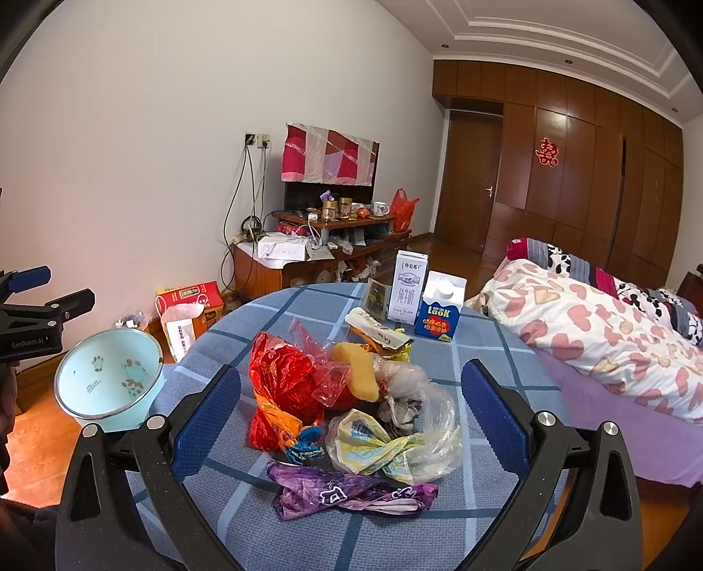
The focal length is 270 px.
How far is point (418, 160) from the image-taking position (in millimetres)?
3153

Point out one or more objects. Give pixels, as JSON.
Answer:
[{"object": "wardrobe panels", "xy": [571, 144]}]

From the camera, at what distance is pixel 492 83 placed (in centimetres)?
233.5

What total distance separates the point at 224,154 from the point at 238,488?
1.585m

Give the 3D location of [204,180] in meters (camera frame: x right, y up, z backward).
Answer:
(-0.796, 0.600, -1.270)

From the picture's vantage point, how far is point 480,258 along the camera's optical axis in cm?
353.6

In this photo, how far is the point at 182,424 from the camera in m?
0.063

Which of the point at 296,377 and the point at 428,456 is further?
the point at 296,377

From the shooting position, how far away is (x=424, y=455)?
21.5 cm

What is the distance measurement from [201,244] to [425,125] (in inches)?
121.65

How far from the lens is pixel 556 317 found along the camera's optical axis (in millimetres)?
668

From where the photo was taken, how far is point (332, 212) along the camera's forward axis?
1560mm

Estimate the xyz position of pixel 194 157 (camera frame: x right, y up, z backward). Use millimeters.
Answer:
(-827, 707, -1171)

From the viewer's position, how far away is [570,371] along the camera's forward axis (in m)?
0.597

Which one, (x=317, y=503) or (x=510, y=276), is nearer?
(x=317, y=503)

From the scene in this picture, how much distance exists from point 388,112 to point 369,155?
0.841 meters

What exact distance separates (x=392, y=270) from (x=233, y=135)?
1621mm

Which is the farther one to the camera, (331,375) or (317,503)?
(331,375)
